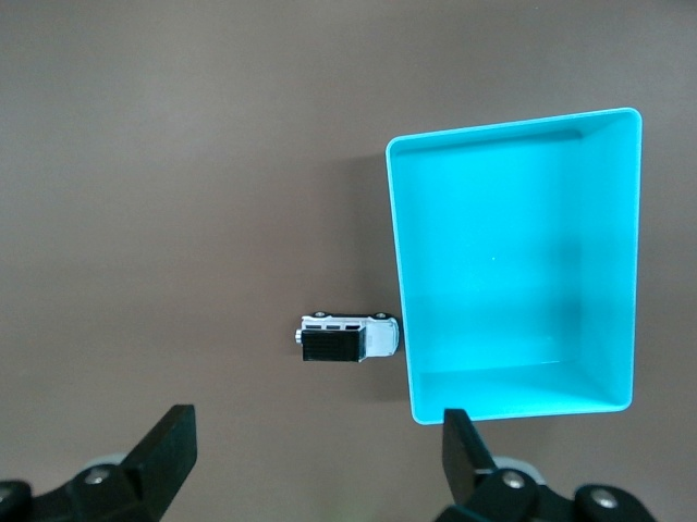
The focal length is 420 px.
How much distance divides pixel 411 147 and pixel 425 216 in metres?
0.089

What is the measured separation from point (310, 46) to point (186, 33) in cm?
15.0

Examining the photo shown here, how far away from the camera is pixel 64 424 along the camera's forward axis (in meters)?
0.638

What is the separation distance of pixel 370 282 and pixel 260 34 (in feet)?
1.080

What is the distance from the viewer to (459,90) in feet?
1.614

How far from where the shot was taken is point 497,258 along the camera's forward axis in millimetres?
533

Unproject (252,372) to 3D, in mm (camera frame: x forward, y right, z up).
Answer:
(596, -140, -156)

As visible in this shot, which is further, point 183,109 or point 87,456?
point 87,456

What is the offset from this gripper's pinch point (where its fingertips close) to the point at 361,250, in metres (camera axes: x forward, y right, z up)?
(0.381, 0.024, 0.075)

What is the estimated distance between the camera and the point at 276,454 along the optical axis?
62.3 cm

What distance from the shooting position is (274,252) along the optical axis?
1.816 ft

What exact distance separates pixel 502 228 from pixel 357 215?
0.181 meters

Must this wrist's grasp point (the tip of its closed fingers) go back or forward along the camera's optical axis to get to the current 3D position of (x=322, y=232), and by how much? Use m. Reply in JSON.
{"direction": "forward", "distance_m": 0.379}

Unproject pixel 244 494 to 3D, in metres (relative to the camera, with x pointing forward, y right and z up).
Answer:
(0.644, -0.164, -0.357)

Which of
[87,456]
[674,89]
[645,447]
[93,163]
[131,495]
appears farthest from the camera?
[87,456]

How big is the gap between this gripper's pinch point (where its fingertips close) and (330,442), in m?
0.492

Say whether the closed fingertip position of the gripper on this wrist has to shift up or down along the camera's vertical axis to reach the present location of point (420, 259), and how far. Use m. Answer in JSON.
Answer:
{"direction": "up", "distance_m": 0.064}

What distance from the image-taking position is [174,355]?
0.597m

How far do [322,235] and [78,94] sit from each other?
353 millimetres

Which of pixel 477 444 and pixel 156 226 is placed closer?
pixel 477 444

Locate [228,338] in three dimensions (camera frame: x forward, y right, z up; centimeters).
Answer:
(58.6, -17.1, -10.6)

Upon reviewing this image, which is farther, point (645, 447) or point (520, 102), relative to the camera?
point (645, 447)

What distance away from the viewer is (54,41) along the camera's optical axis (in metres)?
0.511

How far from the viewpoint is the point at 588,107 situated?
1.594 feet

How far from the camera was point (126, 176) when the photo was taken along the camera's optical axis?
54.3cm

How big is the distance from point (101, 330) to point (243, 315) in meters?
0.210

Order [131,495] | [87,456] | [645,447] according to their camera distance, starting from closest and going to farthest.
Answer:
[131,495], [645,447], [87,456]
